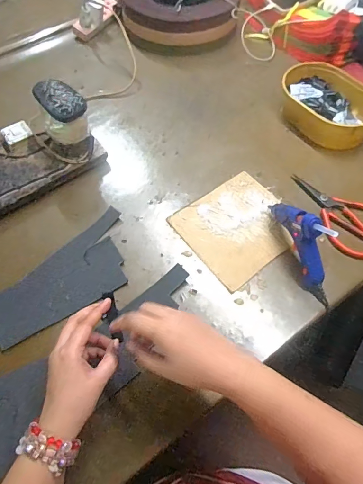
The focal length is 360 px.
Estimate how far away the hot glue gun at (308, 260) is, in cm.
49.9
